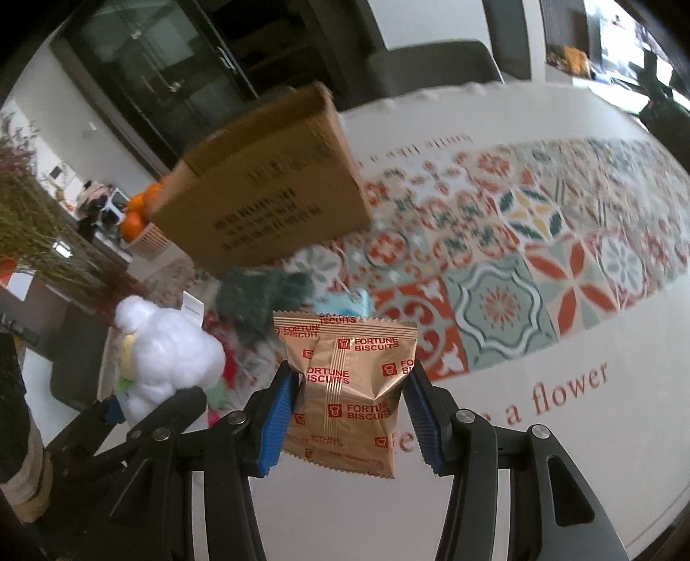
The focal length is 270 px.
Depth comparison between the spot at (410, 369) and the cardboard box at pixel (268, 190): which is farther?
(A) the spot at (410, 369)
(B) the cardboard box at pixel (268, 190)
(B)
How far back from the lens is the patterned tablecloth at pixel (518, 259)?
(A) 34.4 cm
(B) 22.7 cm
(B)
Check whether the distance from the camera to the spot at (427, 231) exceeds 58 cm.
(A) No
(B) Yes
(A)
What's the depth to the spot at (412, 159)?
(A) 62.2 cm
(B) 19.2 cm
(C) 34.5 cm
(C)
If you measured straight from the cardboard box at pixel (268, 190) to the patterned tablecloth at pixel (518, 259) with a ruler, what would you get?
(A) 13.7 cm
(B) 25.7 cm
(B)
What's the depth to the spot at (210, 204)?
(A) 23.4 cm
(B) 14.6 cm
(A)
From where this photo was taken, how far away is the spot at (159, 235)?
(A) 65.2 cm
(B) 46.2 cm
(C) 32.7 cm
(B)
